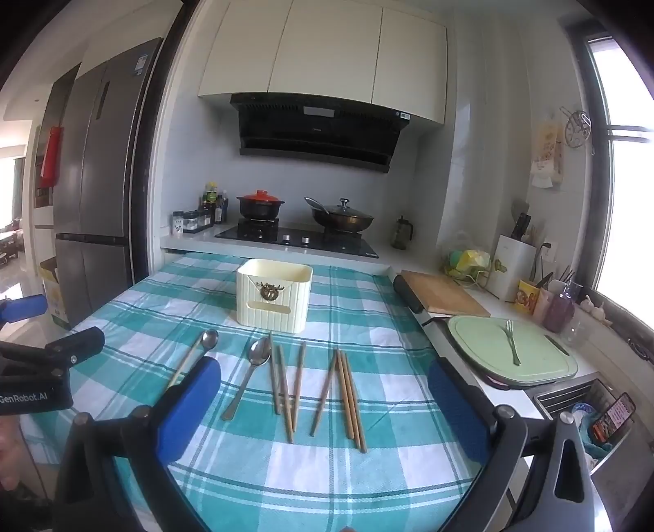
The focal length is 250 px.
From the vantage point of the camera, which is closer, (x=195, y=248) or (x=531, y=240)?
(x=531, y=240)

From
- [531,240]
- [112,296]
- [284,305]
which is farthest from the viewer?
[112,296]

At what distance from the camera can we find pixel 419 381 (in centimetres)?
44.7

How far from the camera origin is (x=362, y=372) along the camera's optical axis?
460 mm

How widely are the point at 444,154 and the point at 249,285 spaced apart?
1077 millimetres

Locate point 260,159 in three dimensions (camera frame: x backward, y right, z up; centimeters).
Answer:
(-138.2, -38.1, 76.2)

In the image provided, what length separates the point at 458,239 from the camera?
1.006 m

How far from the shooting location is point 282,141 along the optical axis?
1.241 meters

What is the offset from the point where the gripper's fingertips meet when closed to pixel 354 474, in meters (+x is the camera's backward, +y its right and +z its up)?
(-0.123, 0.039, -0.207)

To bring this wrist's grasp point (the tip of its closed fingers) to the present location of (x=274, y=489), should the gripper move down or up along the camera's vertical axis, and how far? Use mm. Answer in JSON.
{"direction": "down", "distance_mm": 204}

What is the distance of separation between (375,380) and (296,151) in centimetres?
127.7

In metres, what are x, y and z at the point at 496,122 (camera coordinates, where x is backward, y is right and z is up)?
(-0.774, 0.803, 0.747)

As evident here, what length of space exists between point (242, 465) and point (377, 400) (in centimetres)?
24.7

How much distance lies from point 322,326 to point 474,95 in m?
1.278

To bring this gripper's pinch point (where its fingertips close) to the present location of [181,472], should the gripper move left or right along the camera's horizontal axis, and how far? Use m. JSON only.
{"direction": "left", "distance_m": 0.171}

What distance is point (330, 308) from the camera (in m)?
0.698

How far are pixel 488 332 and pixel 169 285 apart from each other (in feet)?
2.962

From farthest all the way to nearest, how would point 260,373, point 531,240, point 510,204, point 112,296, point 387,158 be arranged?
point 387,158, point 112,296, point 510,204, point 531,240, point 260,373

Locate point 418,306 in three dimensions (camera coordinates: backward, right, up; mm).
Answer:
(-661, 265, -65)

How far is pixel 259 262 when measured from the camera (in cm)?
62.5

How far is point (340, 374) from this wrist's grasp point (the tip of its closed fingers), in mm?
344

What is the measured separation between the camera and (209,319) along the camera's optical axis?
1.800ft

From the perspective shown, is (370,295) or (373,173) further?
(373,173)

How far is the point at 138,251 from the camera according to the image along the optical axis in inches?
35.90

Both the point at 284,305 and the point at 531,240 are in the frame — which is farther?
the point at 531,240

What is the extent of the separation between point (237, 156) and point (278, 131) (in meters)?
0.351

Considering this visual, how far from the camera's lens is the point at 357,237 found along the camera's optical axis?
121.9 cm
